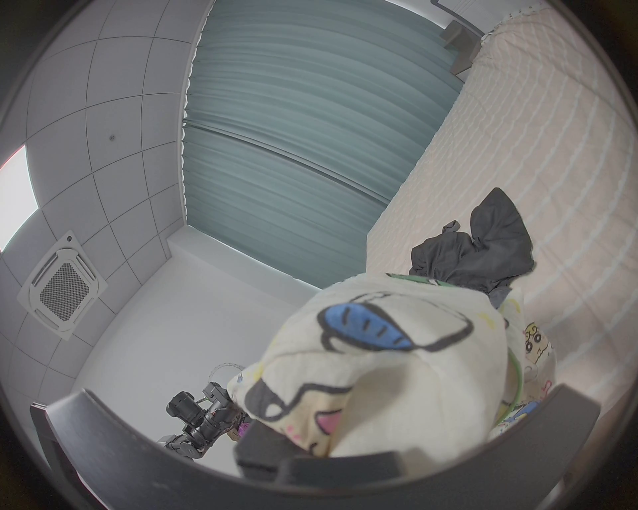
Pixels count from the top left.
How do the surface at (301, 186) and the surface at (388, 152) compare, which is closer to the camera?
The surface at (388, 152)
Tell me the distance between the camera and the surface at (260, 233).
Roughly 2.21m
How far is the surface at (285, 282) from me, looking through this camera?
Roughly 2.47m
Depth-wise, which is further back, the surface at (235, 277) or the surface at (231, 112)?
The surface at (235, 277)
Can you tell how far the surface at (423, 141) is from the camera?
Roughly 1.17m
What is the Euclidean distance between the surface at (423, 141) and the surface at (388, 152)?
Roughly 0.32m
